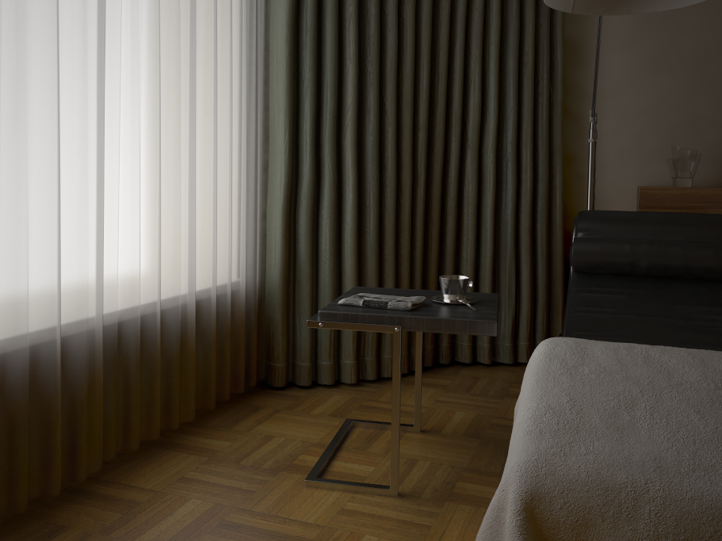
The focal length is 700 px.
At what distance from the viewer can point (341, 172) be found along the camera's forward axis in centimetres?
302

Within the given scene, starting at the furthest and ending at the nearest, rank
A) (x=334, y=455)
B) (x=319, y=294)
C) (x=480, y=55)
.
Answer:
(x=480, y=55) > (x=319, y=294) > (x=334, y=455)

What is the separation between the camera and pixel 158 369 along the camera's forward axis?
233 cm

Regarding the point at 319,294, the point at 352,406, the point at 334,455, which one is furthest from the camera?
the point at 319,294

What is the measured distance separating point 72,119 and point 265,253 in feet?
3.98

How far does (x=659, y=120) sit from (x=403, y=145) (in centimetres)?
139

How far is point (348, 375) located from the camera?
10.1 feet

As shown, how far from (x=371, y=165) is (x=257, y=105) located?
56cm

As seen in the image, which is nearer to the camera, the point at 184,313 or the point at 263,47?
the point at 184,313

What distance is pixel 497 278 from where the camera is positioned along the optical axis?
347 cm

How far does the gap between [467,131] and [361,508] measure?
6.36 feet

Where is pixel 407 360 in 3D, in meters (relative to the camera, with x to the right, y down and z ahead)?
(0.22, 0.41, 3.27)

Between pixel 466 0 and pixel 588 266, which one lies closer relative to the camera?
pixel 588 266

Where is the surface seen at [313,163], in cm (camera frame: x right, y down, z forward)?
(-20, -45, 293)

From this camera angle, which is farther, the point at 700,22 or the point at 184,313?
the point at 700,22

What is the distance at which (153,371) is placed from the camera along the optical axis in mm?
2319

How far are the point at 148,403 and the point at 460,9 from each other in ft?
7.17

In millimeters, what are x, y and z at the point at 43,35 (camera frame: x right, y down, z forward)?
(-833, -615, 1785)

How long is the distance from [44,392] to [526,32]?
2644mm

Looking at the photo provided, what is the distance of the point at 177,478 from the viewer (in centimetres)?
216

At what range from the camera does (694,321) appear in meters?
2.36

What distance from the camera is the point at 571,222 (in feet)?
12.2

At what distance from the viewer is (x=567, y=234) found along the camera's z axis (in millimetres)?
3733
